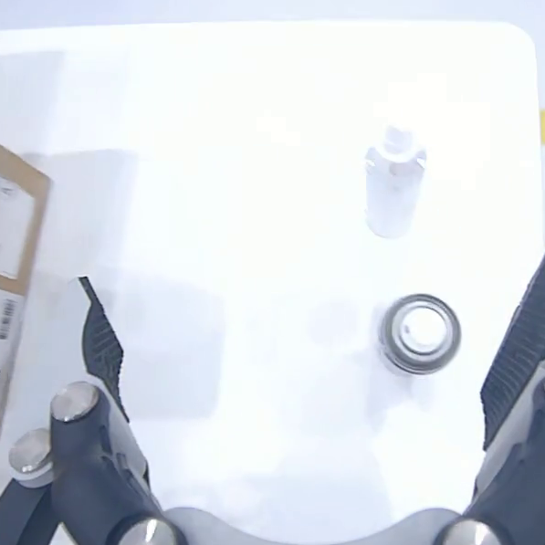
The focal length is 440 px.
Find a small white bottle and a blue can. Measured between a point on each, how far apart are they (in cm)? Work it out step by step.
Small white bottle: pixel (394, 189), depth ≈ 28.3 cm
Blue can: pixel (422, 335), depth ≈ 22.8 cm
Difference across the image ≈ 8.0 cm
Depth difference = 28.3 − 22.8 = 5.5 cm
Total distance = √(difference across the image² + depth difference²) = √(8.0² + 5.5²) = 9.7 cm
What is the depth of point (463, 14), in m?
1.13
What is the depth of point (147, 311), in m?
0.35
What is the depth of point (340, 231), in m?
0.35
